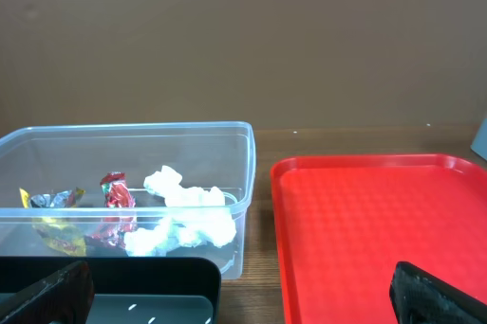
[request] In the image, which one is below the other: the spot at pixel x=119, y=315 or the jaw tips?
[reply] the spot at pixel x=119, y=315
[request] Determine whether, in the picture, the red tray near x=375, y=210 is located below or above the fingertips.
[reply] above
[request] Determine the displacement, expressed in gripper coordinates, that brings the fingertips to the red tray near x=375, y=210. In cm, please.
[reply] right by 16.3, down by 14.2, forward by 24.8
